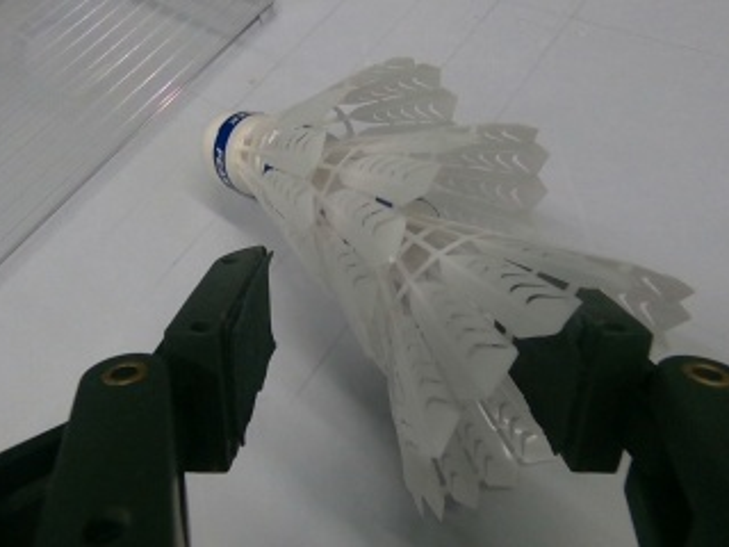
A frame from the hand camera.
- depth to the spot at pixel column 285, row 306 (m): 0.15
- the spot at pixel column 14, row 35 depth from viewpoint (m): 0.23
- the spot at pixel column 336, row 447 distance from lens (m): 0.13
